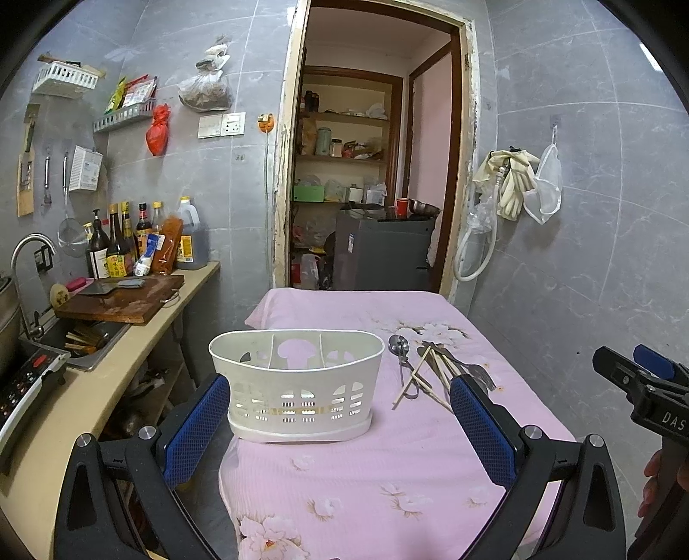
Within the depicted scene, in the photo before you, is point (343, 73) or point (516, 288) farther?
point (343, 73)

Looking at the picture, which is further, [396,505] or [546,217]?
[546,217]

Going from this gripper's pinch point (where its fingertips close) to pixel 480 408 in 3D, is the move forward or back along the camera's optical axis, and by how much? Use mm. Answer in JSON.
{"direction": "back", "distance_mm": 51}

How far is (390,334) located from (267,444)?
1.139 ft

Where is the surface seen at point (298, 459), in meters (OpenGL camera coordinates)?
(-0.048, -0.185, -0.265)

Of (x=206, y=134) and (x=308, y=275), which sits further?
(x=308, y=275)

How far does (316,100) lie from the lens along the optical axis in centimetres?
169.9

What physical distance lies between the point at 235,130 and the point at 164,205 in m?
0.376

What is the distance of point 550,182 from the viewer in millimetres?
532

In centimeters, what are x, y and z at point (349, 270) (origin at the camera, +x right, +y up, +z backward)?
(5.0, 17.1, -150.3)

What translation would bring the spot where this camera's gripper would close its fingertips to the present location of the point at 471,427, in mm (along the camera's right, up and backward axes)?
(50, -13, 48)

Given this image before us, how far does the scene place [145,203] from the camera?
2.408ft

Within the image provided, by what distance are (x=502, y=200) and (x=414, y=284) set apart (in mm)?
796

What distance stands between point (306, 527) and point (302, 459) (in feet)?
0.301

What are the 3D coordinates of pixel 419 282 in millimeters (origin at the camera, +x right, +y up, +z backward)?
(455, 102, -1482)

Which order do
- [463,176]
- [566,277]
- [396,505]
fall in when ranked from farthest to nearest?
[463,176] → [566,277] → [396,505]

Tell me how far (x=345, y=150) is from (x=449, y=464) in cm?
222.5

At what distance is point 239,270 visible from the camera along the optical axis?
3.047ft

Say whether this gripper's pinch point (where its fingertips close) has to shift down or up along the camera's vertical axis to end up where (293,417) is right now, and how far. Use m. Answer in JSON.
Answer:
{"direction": "down", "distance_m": 0.094}

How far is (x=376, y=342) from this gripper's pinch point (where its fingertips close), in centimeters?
16.7

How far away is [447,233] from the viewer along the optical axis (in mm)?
1053

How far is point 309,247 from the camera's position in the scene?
2.103 metres

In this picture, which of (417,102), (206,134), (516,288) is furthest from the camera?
(417,102)

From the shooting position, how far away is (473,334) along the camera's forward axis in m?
0.566

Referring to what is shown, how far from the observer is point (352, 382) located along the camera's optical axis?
0.267 metres

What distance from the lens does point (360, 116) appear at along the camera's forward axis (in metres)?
1.787

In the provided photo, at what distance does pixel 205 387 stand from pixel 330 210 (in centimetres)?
216.7
